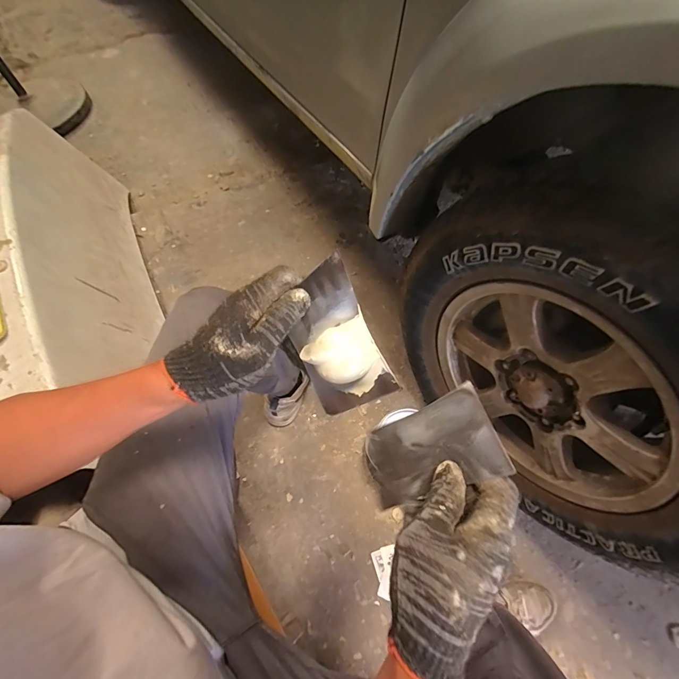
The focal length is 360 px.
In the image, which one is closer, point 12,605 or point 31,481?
point 12,605

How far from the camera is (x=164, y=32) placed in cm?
142.1

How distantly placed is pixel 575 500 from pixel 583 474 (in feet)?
0.162

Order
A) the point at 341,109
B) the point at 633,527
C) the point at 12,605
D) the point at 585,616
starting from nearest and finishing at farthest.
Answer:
1. the point at 12,605
2. the point at 633,527
3. the point at 585,616
4. the point at 341,109

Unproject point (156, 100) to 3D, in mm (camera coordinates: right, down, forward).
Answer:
(-672, -879, 1321)

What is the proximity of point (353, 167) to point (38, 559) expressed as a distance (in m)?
0.834

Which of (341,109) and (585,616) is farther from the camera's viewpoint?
(341,109)

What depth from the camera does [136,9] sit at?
4.458 ft

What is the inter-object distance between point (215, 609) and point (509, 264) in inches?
21.68

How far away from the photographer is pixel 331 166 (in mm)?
1284

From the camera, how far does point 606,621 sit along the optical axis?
2.479 ft

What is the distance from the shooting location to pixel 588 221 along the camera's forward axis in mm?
397

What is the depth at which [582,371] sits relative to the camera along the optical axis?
520mm

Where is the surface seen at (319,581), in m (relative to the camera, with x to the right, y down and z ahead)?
(-0.042, 0.501, 0.744)

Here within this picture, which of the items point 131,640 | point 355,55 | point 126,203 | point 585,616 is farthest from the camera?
point 126,203

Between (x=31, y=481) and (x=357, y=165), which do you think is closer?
(x=31, y=481)

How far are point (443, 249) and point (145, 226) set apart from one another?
913 millimetres

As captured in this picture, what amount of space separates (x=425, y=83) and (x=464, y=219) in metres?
0.187

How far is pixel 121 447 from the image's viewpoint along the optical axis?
41.2 centimetres

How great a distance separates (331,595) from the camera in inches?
28.96

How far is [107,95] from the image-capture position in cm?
126.5

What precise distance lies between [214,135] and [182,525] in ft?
4.530

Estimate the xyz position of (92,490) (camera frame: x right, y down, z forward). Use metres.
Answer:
(-0.288, 0.176, 0.420)
